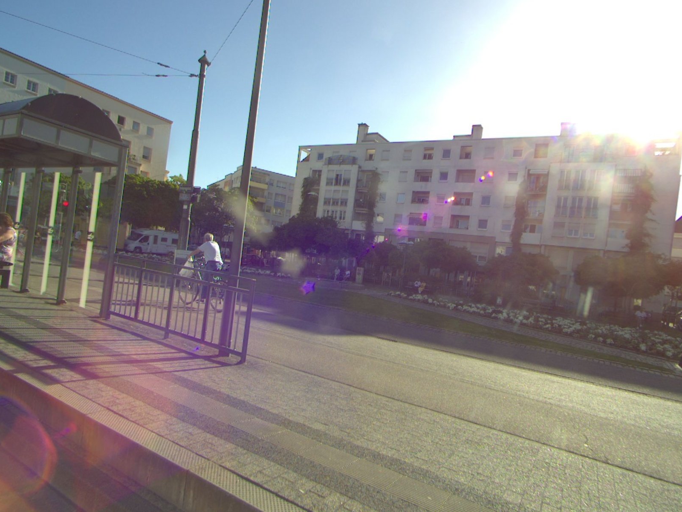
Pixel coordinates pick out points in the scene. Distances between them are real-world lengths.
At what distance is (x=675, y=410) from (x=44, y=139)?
960 centimetres

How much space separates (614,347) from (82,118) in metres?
14.2

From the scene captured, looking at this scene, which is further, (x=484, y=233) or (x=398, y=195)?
(x=398, y=195)

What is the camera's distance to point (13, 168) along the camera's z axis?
27.0 feet

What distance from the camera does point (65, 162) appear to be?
271 inches

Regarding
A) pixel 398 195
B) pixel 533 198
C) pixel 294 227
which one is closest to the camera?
pixel 294 227

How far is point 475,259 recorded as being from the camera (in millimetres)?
51943

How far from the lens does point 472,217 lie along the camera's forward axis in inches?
2044

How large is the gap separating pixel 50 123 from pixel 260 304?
27.0ft

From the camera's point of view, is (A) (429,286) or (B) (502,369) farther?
(A) (429,286)

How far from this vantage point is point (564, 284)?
47936mm

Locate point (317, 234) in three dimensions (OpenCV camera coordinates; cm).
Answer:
(-218, -194, 3908)

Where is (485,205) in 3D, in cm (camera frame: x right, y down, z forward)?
(1755, -590, 5128)

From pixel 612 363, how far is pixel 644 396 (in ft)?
8.54

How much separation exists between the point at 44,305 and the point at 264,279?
1600 cm

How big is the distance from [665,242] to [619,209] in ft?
18.0

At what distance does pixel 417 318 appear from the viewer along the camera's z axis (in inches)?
537

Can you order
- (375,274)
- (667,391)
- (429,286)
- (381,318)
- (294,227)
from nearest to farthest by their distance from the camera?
1. (667,391)
2. (381,318)
3. (429,286)
4. (294,227)
5. (375,274)

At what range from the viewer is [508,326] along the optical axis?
14.8 m

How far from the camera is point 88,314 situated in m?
6.55

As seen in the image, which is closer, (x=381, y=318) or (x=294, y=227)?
(x=381, y=318)

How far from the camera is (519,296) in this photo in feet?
99.5

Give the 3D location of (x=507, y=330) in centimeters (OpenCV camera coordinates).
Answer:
(555, 238, 1393)
